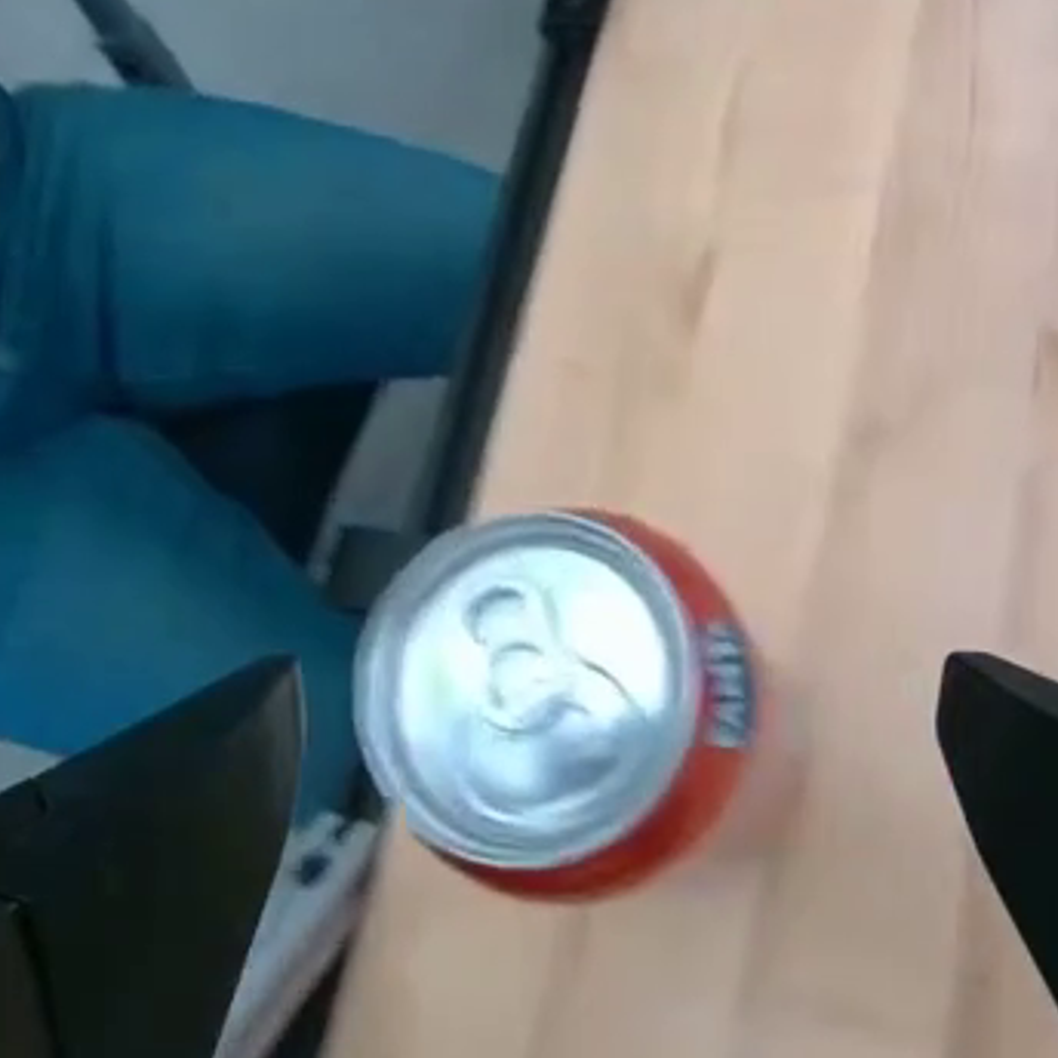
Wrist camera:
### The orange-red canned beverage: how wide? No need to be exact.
60 mm

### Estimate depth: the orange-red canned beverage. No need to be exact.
145 mm

